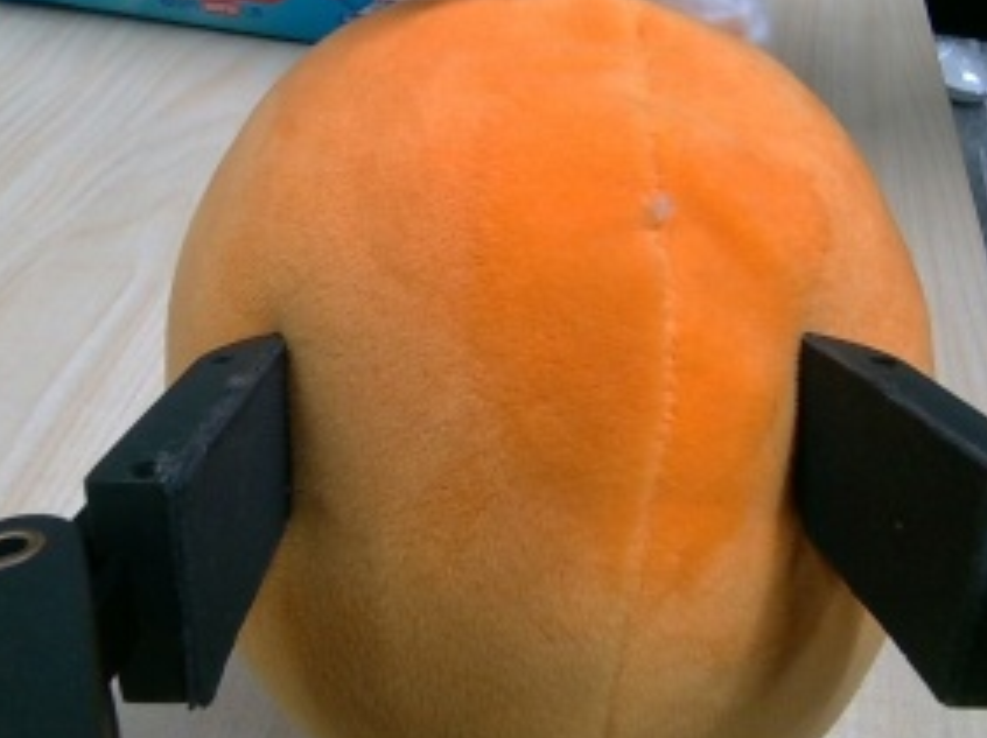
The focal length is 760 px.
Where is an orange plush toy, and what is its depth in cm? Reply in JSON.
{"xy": [540, 218], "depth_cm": 8.1}
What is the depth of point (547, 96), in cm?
9.5
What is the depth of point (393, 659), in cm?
8.0
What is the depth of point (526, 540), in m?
0.077
